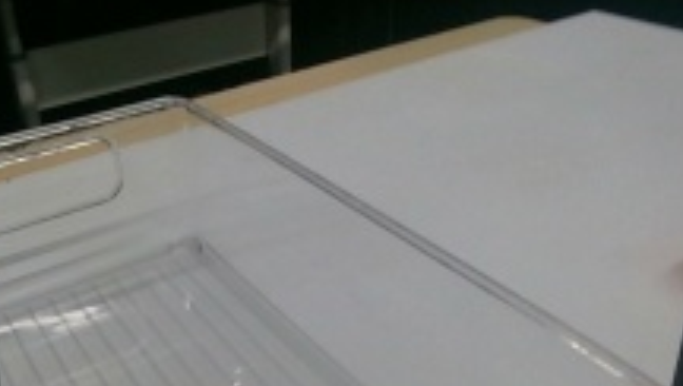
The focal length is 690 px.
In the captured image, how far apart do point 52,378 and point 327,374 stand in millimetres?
112

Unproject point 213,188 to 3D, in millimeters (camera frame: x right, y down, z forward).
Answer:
(-62, -2, 328)

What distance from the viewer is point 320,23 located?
2328mm

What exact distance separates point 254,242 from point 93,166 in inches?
3.62

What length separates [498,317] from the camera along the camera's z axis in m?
0.200

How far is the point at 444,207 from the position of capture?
1.297 ft

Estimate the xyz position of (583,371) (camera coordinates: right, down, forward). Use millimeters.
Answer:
(63, 47, 184)

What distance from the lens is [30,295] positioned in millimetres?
311

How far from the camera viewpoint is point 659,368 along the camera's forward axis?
284mm

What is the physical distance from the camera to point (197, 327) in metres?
0.294

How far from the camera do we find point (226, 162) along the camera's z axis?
1.012 ft

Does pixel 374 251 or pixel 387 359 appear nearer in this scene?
pixel 374 251

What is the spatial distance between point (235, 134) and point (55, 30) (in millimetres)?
1661

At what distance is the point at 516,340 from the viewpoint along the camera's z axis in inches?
7.80

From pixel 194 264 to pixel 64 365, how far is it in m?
0.086

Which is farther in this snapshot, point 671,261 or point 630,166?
point 630,166

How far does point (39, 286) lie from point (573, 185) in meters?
0.303

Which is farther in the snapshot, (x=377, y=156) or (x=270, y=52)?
(x=270, y=52)

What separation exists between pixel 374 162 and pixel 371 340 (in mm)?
190

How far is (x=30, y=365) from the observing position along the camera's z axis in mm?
270

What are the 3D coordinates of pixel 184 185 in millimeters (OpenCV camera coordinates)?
(-78, -4, 337)

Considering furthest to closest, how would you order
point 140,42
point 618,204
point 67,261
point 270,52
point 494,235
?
point 270,52 > point 140,42 > point 618,204 > point 494,235 > point 67,261

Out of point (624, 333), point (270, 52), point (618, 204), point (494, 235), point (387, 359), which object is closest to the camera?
point (387, 359)
